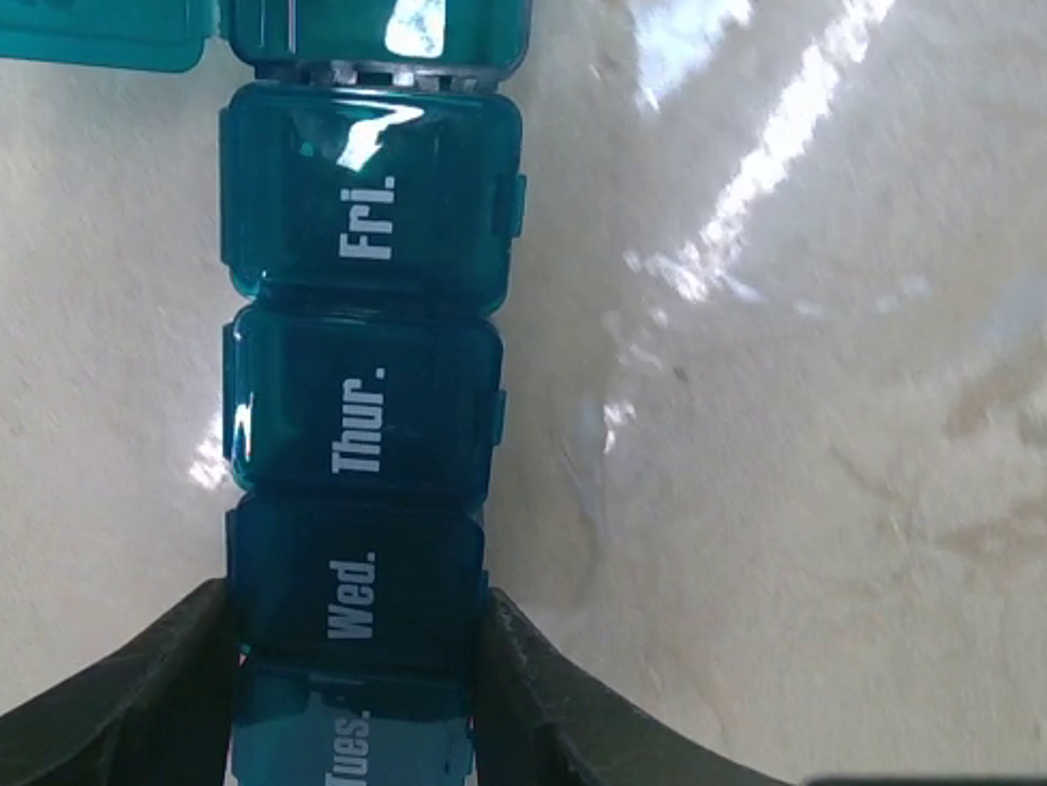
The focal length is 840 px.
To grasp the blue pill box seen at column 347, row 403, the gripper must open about 1.0 inches.
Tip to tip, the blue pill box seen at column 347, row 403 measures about 1.6 inches.
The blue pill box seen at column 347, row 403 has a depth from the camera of 4.7 inches.
